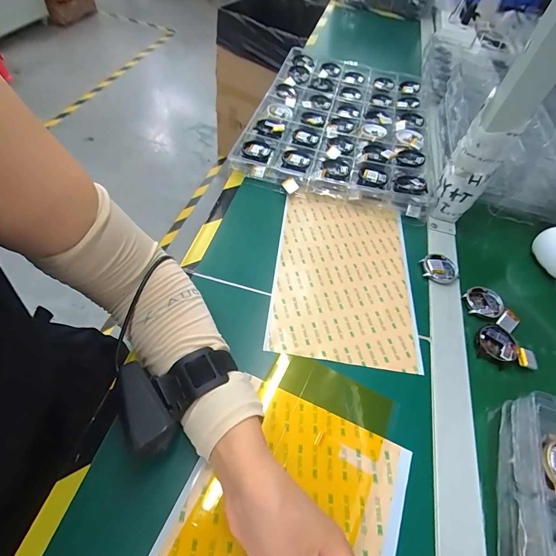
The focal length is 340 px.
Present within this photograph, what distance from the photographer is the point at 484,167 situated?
416 mm

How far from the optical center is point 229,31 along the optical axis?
130.4cm

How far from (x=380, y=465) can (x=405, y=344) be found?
0.13 m

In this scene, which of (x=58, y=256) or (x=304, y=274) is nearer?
(x=58, y=256)

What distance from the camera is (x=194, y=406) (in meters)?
0.26

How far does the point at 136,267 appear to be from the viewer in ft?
0.94

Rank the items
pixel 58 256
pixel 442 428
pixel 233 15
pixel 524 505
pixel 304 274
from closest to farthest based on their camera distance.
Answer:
pixel 58 256 < pixel 524 505 < pixel 442 428 < pixel 304 274 < pixel 233 15

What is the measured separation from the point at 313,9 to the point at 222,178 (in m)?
0.79

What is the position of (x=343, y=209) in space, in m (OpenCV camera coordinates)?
(0.095, -0.100, 0.491)

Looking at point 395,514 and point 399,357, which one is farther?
point 399,357

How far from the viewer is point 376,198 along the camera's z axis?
19.04 inches

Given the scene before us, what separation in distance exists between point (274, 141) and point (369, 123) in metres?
0.20

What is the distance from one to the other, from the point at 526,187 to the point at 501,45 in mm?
590

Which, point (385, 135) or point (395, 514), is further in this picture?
point (385, 135)

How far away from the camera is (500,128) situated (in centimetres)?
38.8

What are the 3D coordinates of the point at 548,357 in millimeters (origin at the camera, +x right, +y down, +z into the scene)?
(324, 96, 402)

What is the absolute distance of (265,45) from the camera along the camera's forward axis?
3.900 ft

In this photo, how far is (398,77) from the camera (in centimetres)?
70.1

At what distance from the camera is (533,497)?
0.838 feet

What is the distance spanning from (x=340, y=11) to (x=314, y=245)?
1075 millimetres

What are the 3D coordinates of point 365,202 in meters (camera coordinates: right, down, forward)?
(0.128, -0.110, 0.490)

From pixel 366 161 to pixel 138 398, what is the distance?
45.3 centimetres

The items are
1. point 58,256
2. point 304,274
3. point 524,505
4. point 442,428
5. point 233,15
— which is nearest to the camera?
point 58,256
